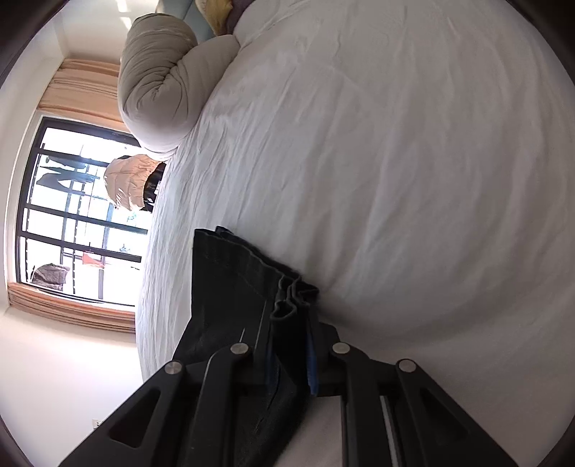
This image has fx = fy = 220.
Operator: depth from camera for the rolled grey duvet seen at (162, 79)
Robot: Measured from the camera, the rolled grey duvet seen at (162, 79) is 18.4 inches away.
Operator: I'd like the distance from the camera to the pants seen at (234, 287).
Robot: The pants seen at (234, 287) has a depth from the camera of 7.5 inches.
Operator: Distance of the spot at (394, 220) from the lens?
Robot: The depth of the spot at (394, 220) is 4.2 inches.
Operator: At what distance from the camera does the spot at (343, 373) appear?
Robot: In camera coordinates, the spot at (343, 373) has a depth of 2.7 inches.
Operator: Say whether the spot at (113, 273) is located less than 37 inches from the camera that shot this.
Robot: Nope
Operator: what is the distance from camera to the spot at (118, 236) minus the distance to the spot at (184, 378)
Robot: The range offset of the spot at (118, 236) beyond the spot at (184, 378) is 76.5 inches.
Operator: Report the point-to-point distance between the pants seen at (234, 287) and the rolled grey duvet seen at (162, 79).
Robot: The actual distance between the pants seen at (234, 287) and the rolled grey duvet seen at (162, 79) is close to 29.0 inches.
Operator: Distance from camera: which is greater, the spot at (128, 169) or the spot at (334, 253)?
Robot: Comparing how far the spot at (128, 169) and the spot at (334, 253) are from the camera, the farther is the spot at (128, 169).
